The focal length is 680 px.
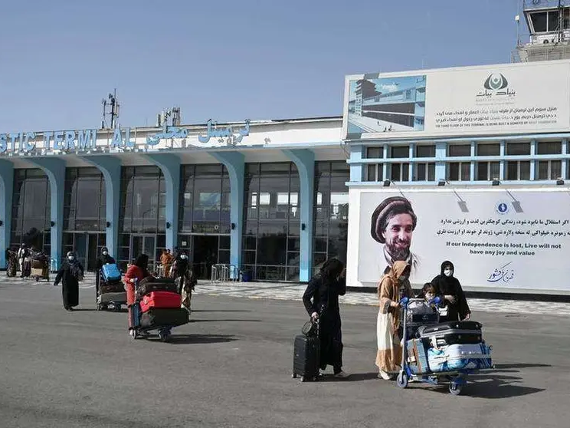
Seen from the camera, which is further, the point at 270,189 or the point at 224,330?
the point at 270,189

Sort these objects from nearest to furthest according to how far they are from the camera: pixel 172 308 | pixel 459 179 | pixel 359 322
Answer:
pixel 172 308, pixel 359 322, pixel 459 179

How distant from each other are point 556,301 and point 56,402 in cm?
2202

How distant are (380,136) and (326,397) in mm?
21259

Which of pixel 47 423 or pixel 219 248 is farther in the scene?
pixel 219 248

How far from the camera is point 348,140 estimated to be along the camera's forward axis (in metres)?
29.0

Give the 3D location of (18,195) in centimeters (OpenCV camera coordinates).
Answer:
(-1609, -109, 4170)

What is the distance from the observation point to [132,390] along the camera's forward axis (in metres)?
8.12

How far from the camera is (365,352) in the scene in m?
11.9

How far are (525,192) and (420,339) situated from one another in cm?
1890

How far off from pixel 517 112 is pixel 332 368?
748 inches

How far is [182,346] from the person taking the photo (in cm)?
1216

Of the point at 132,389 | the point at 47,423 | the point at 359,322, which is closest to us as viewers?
the point at 47,423

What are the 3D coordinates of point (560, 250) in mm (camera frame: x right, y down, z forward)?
(10418, 1378, 25058)

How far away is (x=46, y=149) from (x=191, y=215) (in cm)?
853

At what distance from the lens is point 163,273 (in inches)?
898

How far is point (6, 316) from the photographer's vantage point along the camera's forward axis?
16255mm

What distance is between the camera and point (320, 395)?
26.6ft

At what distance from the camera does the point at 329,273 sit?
9.47m

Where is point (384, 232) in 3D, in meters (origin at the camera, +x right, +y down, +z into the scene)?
(4.15, 0.75, 28.08)

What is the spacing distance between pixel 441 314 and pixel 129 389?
4.75 m

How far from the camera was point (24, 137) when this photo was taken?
1476 inches

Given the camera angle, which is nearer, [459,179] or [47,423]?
[47,423]
